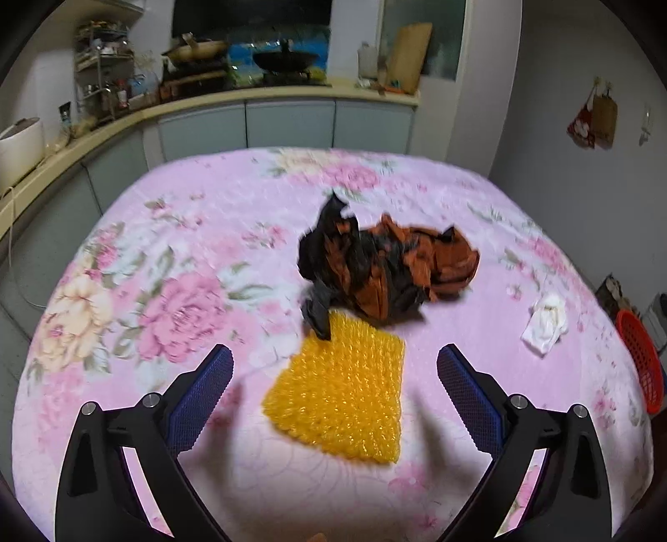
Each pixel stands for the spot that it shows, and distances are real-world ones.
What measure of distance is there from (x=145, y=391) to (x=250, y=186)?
253 mm

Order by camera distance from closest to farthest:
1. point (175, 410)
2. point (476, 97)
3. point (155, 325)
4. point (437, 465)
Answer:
1. point (175, 410)
2. point (437, 465)
3. point (155, 325)
4. point (476, 97)

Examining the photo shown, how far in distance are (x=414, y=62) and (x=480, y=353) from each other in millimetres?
1234

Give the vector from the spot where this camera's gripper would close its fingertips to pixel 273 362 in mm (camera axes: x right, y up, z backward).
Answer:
(-35, -16, -14)

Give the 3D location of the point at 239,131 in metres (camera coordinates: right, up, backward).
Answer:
(-0.372, 0.575, -0.848)

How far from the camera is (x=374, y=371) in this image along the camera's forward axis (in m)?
0.13

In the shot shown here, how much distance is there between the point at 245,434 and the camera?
0.364 ft

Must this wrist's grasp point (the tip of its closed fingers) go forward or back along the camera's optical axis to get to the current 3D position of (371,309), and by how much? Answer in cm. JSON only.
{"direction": "forward", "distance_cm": 2.8}

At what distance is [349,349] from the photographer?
13.3cm

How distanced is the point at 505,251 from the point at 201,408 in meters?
0.31

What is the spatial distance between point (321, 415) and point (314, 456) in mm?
28

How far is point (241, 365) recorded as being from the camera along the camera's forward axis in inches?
5.53

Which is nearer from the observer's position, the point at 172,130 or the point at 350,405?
the point at 350,405

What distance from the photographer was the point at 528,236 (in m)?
0.28

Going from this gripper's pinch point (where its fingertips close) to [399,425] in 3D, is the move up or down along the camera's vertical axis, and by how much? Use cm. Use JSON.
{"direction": "down", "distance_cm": 4.0}

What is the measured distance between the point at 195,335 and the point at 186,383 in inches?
3.33

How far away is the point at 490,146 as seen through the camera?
88.1cm

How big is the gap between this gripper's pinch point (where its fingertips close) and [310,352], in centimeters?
1.2

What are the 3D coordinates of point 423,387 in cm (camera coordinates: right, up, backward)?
(5.5, -6.8, -14.0)

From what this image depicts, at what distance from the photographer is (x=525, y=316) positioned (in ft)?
0.60

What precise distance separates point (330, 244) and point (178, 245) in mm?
159

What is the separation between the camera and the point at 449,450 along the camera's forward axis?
10.9cm

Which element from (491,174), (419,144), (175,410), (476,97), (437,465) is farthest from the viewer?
(491,174)

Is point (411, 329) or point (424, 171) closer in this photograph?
point (411, 329)

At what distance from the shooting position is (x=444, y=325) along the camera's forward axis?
175 mm

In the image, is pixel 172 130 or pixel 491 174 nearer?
pixel 172 130

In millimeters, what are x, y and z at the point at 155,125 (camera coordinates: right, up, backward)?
(-698, 595, -695)
